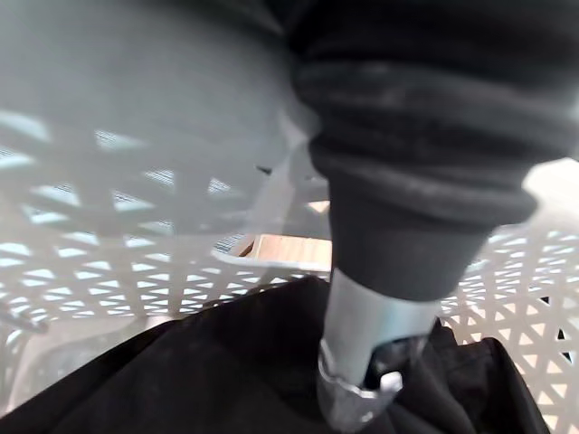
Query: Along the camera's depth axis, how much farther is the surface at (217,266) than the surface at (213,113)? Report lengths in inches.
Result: About 2.2 in.
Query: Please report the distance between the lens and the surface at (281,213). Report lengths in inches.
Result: Its depth is about 3.6 in.
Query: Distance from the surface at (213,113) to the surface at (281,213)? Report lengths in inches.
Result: Approximately 1.6 in.
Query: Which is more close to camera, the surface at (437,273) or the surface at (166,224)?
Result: I'd say the surface at (437,273).
